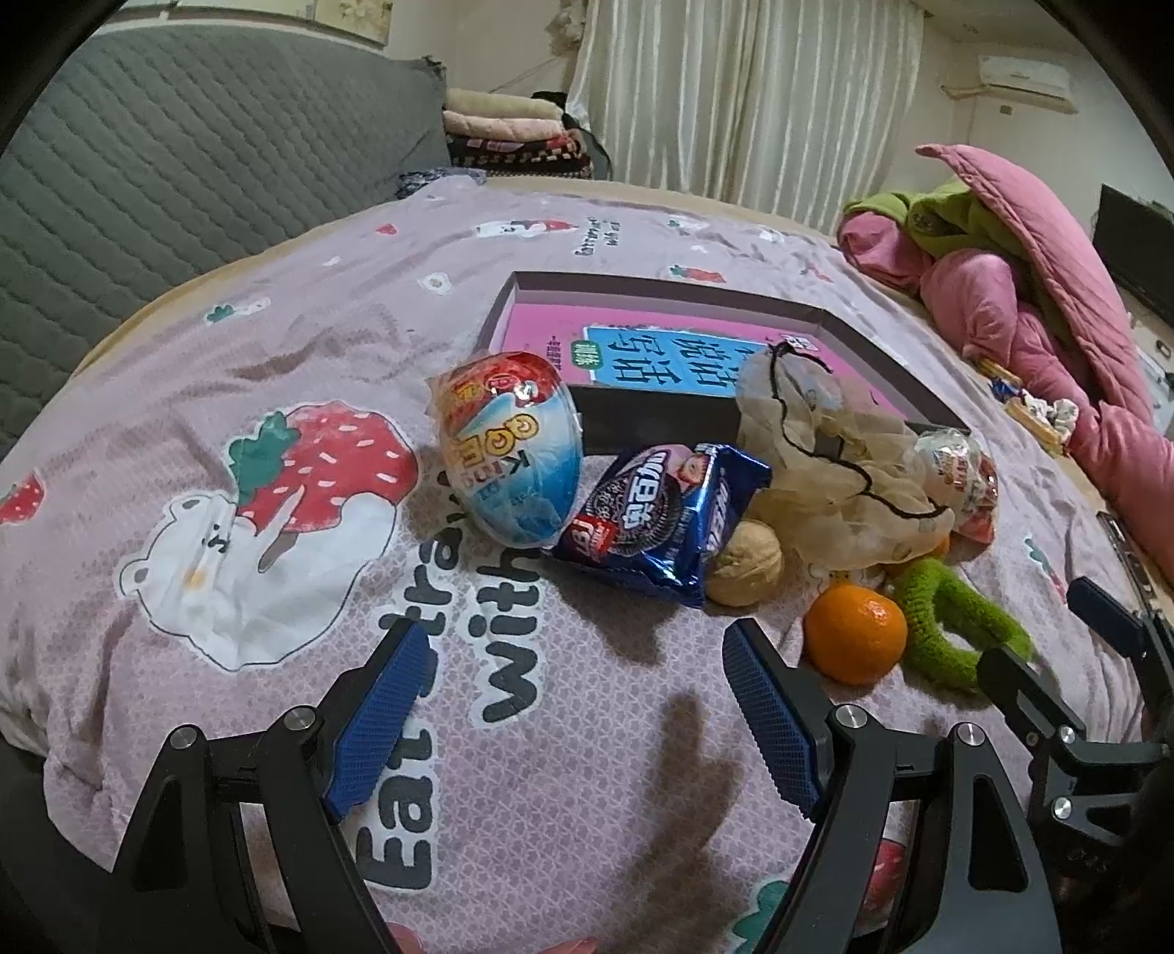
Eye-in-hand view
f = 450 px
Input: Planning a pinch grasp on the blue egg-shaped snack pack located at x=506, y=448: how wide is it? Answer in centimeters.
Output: About 4.8 cm
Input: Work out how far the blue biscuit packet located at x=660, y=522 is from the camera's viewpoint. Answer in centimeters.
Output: About 14.3 cm
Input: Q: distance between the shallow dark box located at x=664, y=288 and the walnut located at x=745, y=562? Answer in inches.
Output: About 11.9 in
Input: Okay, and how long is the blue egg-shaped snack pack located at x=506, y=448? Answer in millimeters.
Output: About 71 mm
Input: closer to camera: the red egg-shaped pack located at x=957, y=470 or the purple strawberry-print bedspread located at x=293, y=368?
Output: The red egg-shaped pack
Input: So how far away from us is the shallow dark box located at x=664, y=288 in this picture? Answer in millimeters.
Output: About 369 mm
